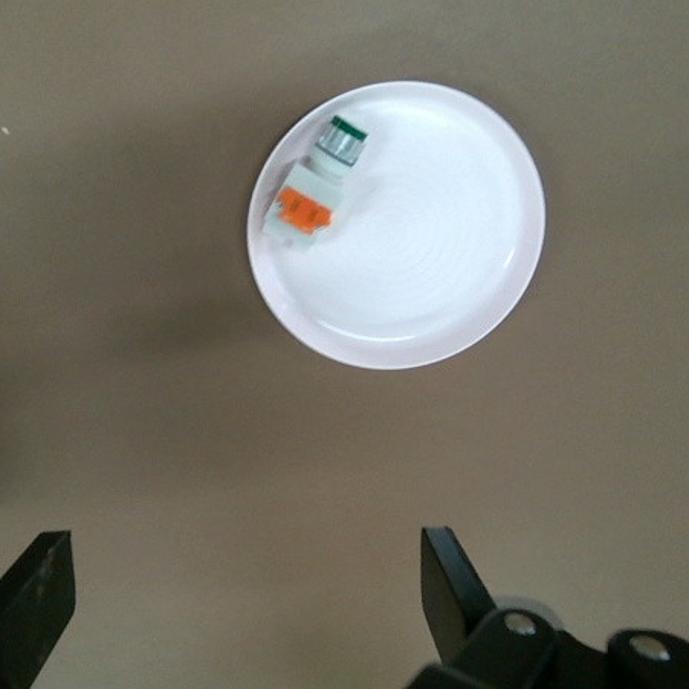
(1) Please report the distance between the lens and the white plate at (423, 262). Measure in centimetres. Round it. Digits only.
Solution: 39
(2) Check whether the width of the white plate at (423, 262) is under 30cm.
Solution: Yep
